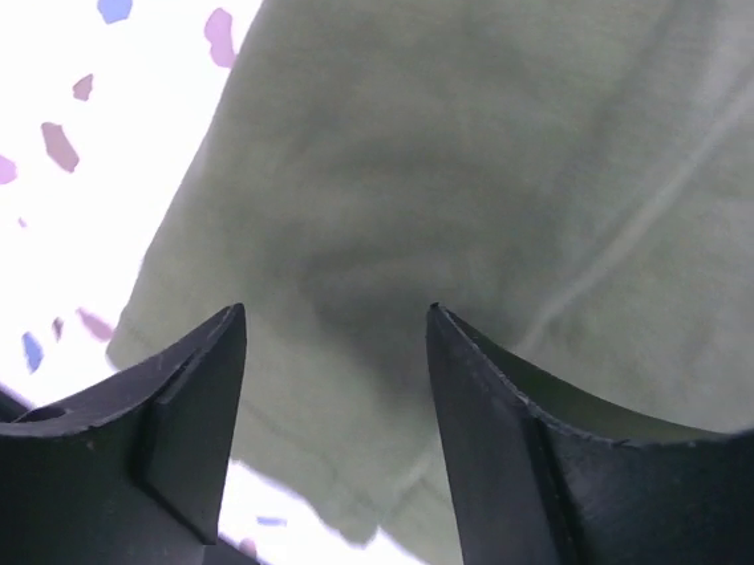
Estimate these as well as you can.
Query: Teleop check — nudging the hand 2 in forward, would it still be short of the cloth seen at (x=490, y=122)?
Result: No
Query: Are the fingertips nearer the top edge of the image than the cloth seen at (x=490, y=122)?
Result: No
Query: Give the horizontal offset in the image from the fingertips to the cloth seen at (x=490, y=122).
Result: Right 0.043 m
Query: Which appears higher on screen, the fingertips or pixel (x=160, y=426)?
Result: The fingertips
